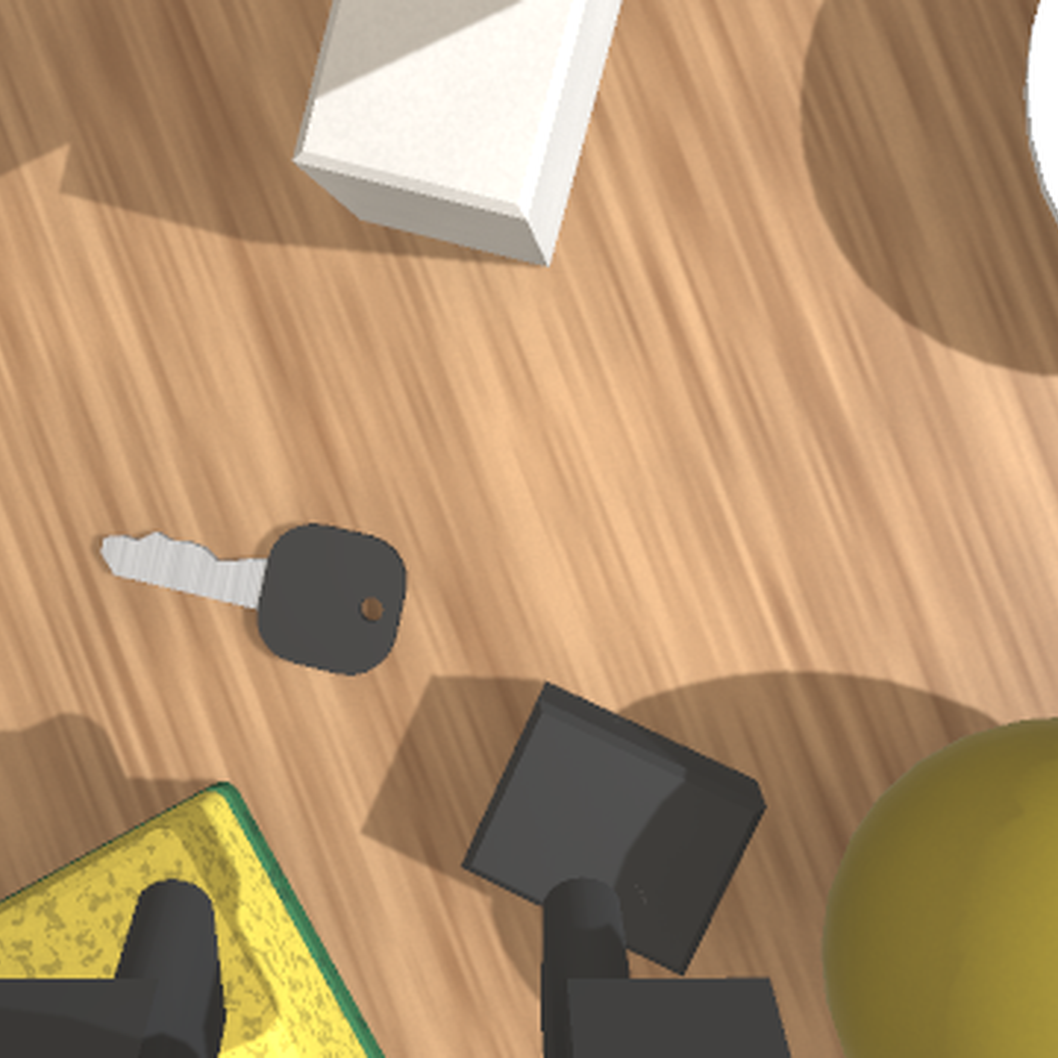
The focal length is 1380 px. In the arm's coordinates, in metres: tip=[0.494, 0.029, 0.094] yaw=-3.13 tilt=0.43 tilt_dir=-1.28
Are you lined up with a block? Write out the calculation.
Block: at (618, 824)
Going straight down, the gripper lands at: (468, 789)
Error right in the picture ≈ 0.024 m
Error up in the picture ≈ 0.001 m
Picture right, in the arm's axes = (cos(yaw), sin(yaw)) = (cos(-3.13), sin(-3.13)) = (-1.000, -0.012)
Picture up, in the arm's axes = (-sin(yaw), cos(yaw)) = (0.012, -1.000)
Move = error right × picture right + error up × picture up = 0.024 × (-1.000, -0.012) + 0.001 × (0.012, -1.000) = (-0.024, -0.001) m
Target = tip + move = (0.494, 0.029) + (-0.024, -0.001) = (0.470, 0.028) m
Distance to move = √((-0.024)² + (-0.001)²) = 0.024 m
Lined up (within 0.02 m)? 0.024 ≥ 0.02, so no
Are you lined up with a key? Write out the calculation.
Key: at (289, 589)
Going straight down, the gripper lands at: (468, 789)
Error right in the picture ≈ -0.030 m
Error up in the picture ≈ 0.033 m
Picture right, in the arm's axes = (cos(yaw), sin(yaw)) = (cos(-3.13), sin(-3.13)) = (-1.000, -0.012)
Picture up, in the arm's axes = (-sin(yaw), cos(yaw)) = (0.012, -1.000)
Move = error right × picture right + error up × picture up = -0.030 × (-1.000, -0.012) + 0.033 × (0.012, -1.000) = (0.030, -0.033) m
Target = tip + move = (0.494, 0.029) + (0.030, -0.033) = (0.524, -0.004) m
Distance to move = √(0.030² + (-0.033)²) = 0.045 m
Lined up (within 0.02 m)? 0.045 ≥ 0.02, so no
